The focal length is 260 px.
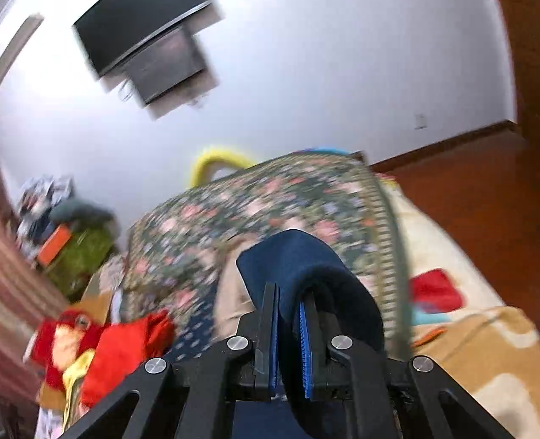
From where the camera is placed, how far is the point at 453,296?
35.0cm

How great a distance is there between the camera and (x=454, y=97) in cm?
122.3

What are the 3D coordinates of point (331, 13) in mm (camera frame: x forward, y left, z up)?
(1007, -298, 1054)

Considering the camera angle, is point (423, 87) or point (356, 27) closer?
point (356, 27)

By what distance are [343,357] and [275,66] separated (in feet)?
4.57

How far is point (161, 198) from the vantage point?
1.62 meters

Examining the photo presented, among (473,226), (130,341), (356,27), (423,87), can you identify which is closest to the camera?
(130,341)

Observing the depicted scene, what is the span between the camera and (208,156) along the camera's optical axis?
147.0cm

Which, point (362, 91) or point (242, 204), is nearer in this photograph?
point (242, 204)

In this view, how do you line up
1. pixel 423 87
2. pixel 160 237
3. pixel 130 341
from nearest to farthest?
pixel 130 341 < pixel 160 237 < pixel 423 87

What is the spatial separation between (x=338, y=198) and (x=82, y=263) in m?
1.60

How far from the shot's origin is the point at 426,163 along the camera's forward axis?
141.3 centimetres

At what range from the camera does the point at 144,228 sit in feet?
2.53

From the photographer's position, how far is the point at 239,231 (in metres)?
0.68

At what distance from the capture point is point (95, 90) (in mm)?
1169

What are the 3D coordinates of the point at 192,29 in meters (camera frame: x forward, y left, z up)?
(1.042, 0.409, 0.972)

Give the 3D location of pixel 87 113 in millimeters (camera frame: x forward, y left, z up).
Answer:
(1239, 1143, 664)

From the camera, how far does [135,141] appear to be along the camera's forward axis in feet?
4.54

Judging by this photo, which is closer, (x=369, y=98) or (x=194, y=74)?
(x=194, y=74)

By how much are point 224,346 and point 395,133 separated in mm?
1633

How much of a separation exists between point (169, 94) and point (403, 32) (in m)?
1.34

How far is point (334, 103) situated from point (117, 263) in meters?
1.40

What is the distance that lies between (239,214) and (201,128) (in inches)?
34.15
